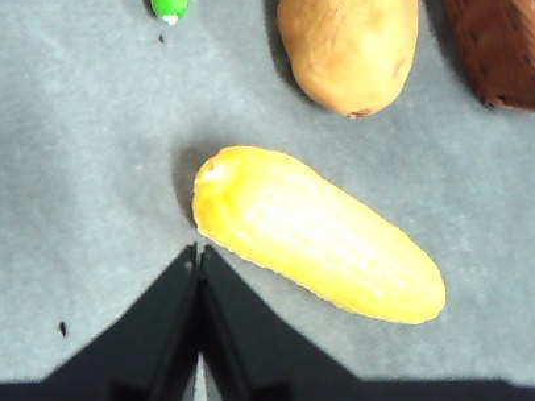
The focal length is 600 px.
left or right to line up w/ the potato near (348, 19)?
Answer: right
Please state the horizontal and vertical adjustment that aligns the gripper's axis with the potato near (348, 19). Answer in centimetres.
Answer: right: 6.4 cm, then up: 3.3 cm
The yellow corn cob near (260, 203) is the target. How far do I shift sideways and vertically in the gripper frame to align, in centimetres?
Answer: right: 2.2 cm, then down: 2.4 cm
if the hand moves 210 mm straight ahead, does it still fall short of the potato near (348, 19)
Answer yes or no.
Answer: no
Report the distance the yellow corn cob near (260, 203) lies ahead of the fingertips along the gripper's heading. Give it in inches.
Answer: ~3.1 in
